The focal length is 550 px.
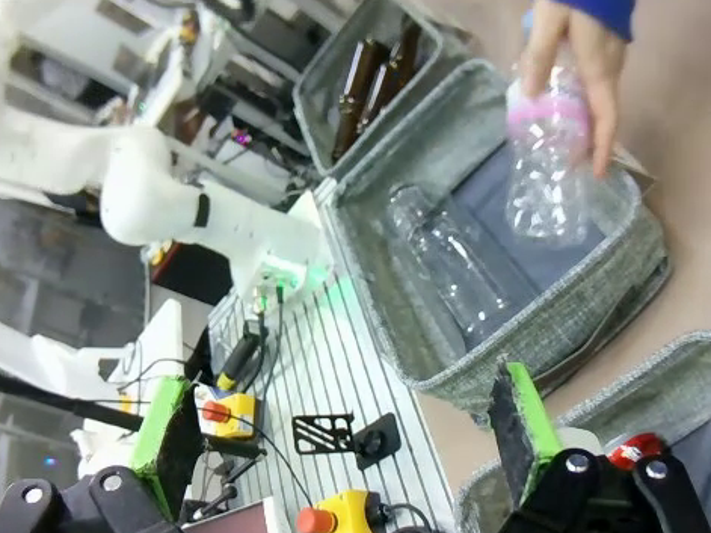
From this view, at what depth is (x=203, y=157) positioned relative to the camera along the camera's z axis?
267.8cm

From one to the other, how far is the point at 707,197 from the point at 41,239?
14.690ft

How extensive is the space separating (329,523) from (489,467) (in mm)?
376

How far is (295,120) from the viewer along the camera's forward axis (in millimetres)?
2609

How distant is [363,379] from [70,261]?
394.7cm

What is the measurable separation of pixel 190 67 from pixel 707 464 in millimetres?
2817

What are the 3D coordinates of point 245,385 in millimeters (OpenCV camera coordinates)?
(-212, 232, 1039)

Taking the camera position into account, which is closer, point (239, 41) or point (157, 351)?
point (157, 351)

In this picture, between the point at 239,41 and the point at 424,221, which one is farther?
the point at 239,41

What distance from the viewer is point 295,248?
0.99 m

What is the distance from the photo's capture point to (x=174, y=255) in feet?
7.82

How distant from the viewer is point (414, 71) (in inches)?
29.16

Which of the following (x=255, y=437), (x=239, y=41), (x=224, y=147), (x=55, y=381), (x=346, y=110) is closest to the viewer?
(x=346, y=110)

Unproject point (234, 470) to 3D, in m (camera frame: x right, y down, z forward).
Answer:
(-0.220, 0.378, 0.955)

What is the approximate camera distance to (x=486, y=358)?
1.214 ft

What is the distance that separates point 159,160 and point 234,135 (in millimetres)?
1952

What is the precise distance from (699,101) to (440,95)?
26.2 cm

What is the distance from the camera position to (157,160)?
2.770 feet

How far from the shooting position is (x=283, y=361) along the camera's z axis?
0.99m

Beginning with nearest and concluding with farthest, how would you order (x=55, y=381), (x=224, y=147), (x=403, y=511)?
(x=403, y=511), (x=55, y=381), (x=224, y=147)

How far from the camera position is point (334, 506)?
26.70 inches

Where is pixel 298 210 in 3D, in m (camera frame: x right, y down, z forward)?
(-0.118, -0.116, 1.132)

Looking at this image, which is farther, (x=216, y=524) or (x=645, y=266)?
(x=216, y=524)
